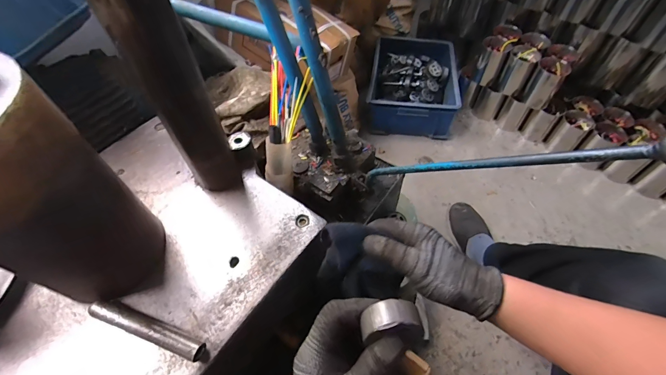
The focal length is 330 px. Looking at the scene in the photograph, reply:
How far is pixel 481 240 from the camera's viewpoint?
806 millimetres

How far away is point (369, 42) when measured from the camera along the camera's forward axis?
125.5 cm

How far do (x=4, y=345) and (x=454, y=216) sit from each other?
87.5 centimetres

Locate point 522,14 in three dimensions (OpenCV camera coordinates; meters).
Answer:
(0.634, -0.579, 1.056)

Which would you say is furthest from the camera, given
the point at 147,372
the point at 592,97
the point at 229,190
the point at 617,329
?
the point at 592,97

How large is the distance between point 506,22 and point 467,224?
75.6cm

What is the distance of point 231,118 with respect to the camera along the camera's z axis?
25.88 inches

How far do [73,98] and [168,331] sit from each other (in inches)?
19.48

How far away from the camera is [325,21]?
3.044 ft

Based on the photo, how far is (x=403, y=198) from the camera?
38.80 inches

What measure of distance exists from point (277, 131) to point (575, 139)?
3.306ft

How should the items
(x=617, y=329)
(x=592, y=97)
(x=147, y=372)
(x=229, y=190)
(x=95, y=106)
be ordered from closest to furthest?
(x=617, y=329) < (x=147, y=372) < (x=229, y=190) < (x=95, y=106) < (x=592, y=97)

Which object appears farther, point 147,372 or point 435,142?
point 435,142

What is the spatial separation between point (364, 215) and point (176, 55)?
0.447 metres

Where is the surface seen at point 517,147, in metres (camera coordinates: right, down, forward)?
(0.625, -0.135, 1.078)

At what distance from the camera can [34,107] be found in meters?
0.253

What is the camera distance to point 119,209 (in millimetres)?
373

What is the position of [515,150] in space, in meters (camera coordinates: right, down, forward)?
(0.620, -0.124, 1.080)

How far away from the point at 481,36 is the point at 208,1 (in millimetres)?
945

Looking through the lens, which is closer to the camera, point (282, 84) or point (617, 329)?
point (617, 329)

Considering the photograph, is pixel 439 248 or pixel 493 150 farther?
pixel 493 150

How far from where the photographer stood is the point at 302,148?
65.5cm

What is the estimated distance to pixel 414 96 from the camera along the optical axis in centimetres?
115.9
